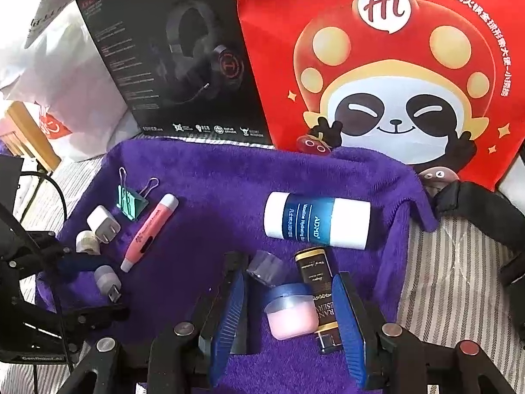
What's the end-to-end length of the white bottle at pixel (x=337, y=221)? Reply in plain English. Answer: 7.4 cm end to end.
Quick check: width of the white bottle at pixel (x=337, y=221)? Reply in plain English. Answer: Best guess: 3.3 cm.
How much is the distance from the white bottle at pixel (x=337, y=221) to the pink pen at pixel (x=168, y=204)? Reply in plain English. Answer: Best guess: 16.1 cm.
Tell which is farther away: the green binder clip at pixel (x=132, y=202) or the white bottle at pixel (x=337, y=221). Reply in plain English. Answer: The green binder clip, by depth.
